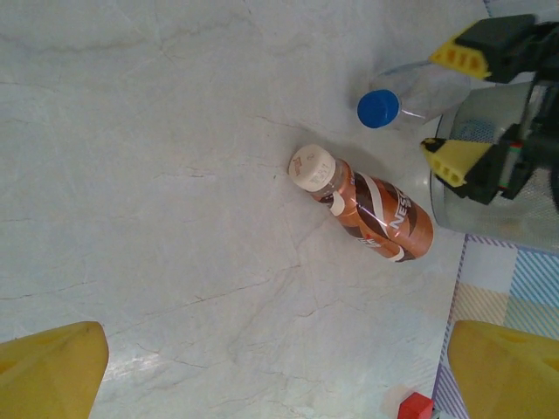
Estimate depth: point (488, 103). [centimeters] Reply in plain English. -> About 45.4 cm.
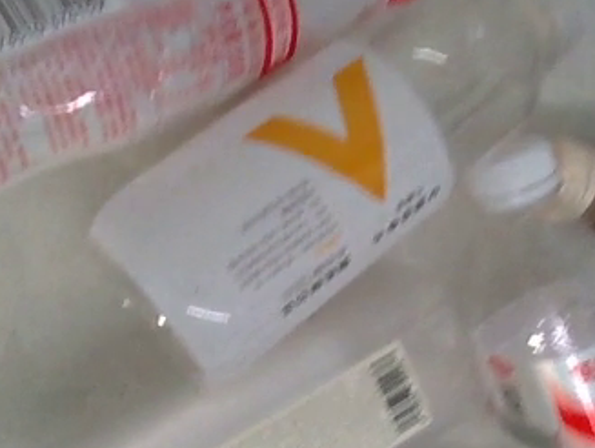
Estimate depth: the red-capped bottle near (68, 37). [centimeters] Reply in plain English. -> About 18.9 cm.
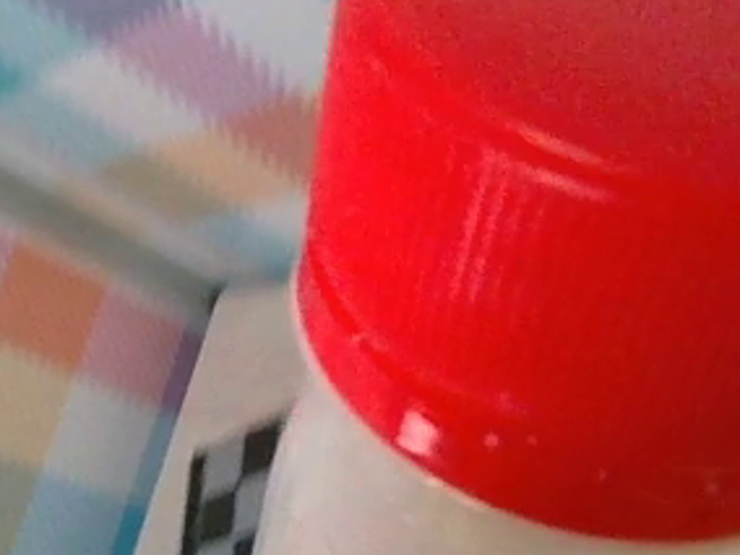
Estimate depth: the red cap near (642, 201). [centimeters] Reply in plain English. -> About 4.3 cm.
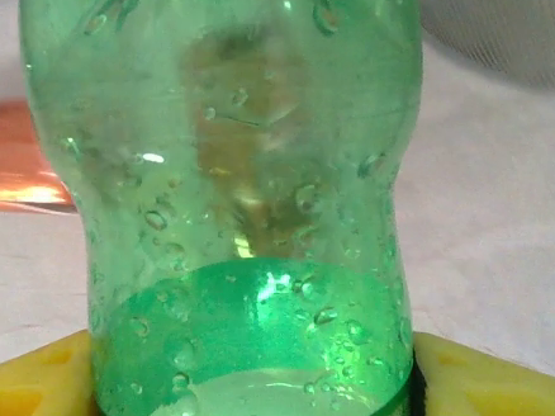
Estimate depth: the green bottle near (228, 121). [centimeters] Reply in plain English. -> About 6.4 cm.
